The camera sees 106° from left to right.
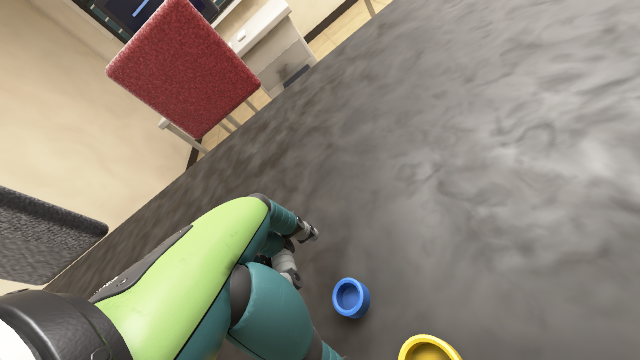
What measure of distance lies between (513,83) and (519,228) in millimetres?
155

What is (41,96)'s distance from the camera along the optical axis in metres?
1.942

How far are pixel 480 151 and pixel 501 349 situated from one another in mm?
155

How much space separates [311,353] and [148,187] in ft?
8.984

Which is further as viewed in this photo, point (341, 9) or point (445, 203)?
point (341, 9)

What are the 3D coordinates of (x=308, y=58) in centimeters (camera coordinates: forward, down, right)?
(143.9, -72.7, -6.9)

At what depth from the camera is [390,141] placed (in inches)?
11.54

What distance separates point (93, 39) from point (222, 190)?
347.4cm

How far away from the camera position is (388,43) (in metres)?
0.419

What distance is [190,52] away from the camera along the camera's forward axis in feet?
3.168

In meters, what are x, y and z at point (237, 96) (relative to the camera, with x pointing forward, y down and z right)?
(1.119, -0.389, -0.384)

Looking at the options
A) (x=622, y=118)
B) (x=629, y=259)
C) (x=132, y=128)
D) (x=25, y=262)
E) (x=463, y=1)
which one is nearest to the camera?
(x=629, y=259)

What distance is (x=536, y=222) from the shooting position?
0.172 meters

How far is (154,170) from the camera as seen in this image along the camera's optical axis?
2469 mm

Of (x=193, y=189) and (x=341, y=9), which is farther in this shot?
(x=341, y=9)

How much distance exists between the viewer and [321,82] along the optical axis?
0.485 metres

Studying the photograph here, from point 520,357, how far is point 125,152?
2954 millimetres

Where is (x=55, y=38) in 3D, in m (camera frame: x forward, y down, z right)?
(2.360, -1.389, -2.596)

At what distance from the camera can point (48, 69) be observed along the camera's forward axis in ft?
6.957

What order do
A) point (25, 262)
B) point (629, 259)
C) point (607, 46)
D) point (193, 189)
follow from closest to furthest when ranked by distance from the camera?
point (629, 259) < point (607, 46) < point (193, 189) < point (25, 262)

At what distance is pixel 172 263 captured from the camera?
78 mm

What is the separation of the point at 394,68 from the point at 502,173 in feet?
0.784

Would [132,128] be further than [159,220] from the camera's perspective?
Yes
